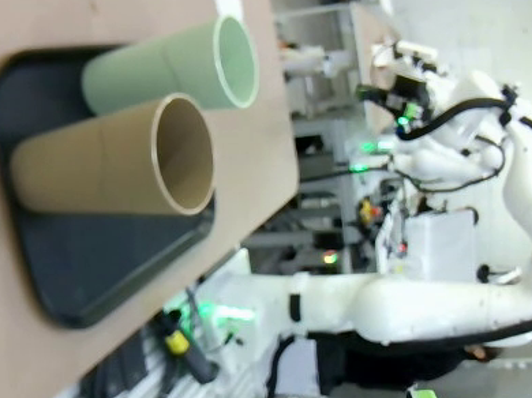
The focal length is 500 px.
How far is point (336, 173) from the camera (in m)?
2.150
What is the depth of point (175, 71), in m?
0.414
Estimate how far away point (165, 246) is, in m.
0.599
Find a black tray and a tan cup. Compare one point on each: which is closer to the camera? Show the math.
Black tray: pixel (89, 261), depth ≈ 48.0 cm
Tan cup: pixel (141, 158), depth ≈ 31.4 cm
Comparison: 31.4 < 48.0
Closer to the camera: tan cup
